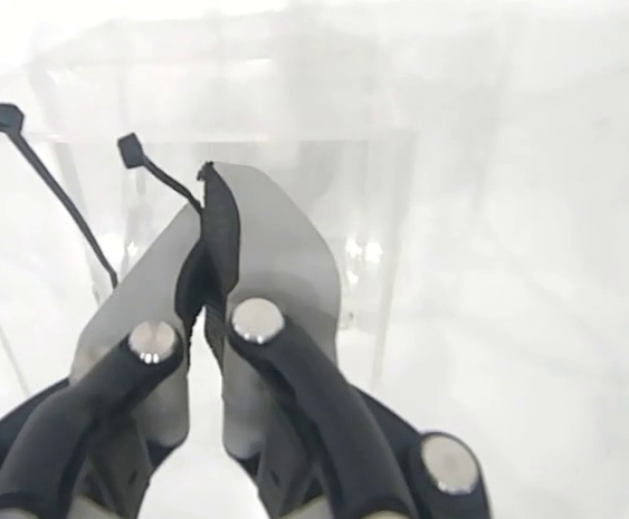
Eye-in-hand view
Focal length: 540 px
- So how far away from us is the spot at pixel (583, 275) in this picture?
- Approx. 0.146m
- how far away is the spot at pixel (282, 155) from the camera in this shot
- Approx. 0.127m
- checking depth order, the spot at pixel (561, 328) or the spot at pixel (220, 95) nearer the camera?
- The spot at pixel (220, 95)
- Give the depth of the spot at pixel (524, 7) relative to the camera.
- Approx. 0.105m
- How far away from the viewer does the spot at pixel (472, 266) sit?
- Approx. 0.146m
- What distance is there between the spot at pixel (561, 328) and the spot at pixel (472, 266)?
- Approx. 0.032m
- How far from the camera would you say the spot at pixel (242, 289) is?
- Approx. 0.082m
